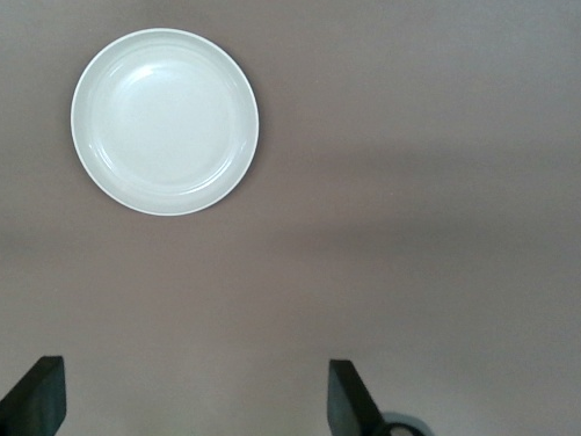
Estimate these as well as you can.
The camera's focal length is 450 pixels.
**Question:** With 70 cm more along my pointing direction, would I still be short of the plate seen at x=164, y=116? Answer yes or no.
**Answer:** no

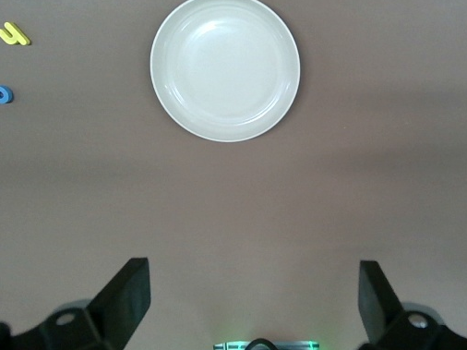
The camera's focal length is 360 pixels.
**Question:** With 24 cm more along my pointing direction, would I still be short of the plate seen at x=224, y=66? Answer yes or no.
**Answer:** yes

